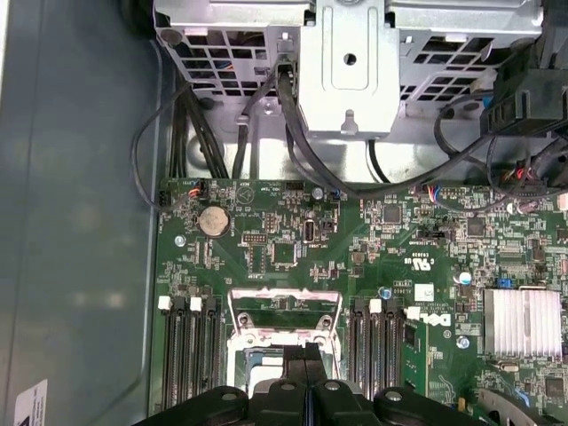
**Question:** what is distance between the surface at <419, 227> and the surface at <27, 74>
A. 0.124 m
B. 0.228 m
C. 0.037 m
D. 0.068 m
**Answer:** B. 0.228 m

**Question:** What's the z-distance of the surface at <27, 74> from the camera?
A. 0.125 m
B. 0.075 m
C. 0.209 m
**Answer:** A. 0.125 m

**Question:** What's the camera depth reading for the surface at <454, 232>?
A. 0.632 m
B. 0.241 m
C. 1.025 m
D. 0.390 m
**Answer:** B. 0.241 m

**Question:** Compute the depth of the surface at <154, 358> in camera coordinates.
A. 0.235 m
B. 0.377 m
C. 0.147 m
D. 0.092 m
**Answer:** A. 0.235 m

